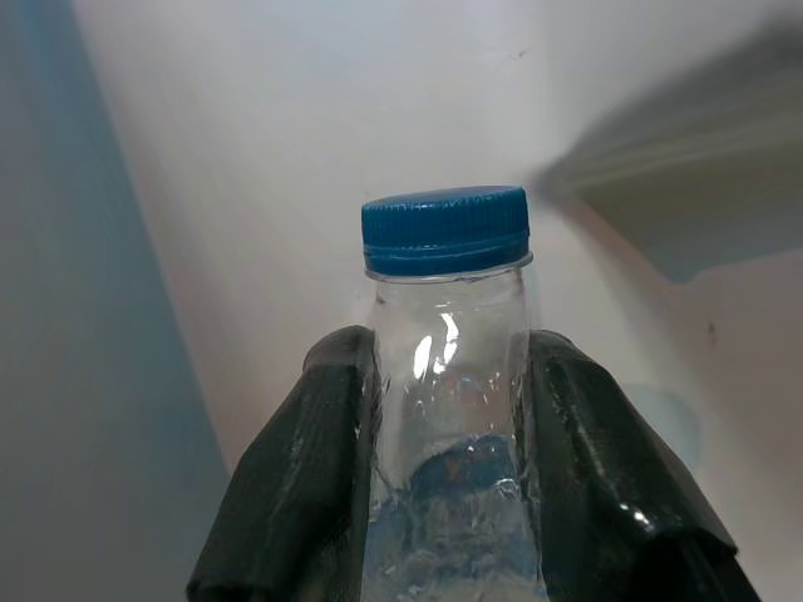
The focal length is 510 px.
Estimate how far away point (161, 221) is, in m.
0.108
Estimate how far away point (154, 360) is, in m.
0.114
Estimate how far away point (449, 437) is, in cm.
8.8
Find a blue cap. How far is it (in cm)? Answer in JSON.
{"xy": [446, 228], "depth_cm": 8.0}
